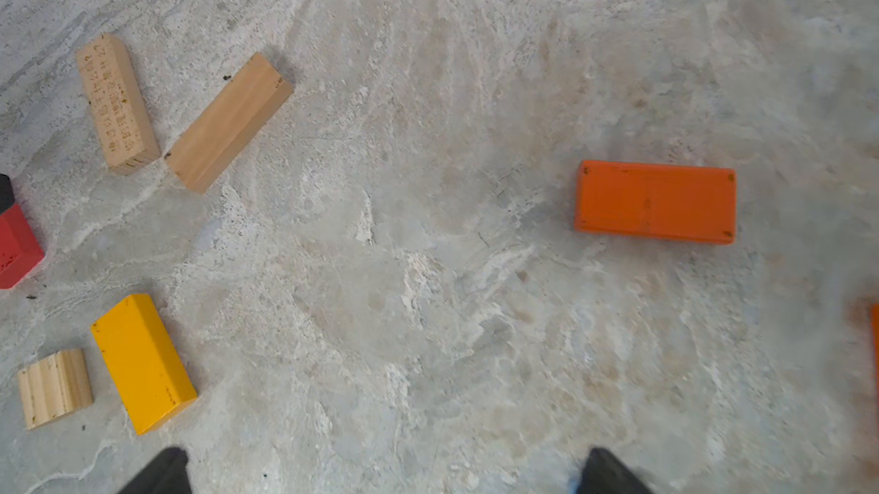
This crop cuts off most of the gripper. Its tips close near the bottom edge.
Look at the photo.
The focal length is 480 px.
<question>What's the left-right separation from the fingertips to the yellow block at <129, 332>? Reply in plain English.</question>
<answer>136 millimetres left, roughly.</answer>
<question>Approach-axis distance from fingertips to the red block at <2, 247>, please. Reply in plain English.</question>
<answer>Close to 166 millimetres.</answer>
<question>Does aligning the hand with the red block at <2, 247> involve moving right?</question>
<answer>nope</answer>
<question>From the camera, how far is the yellow block at <129, 332>? Reply in plain English.</question>
<answer>About 247 millimetres from the camera.</answer>
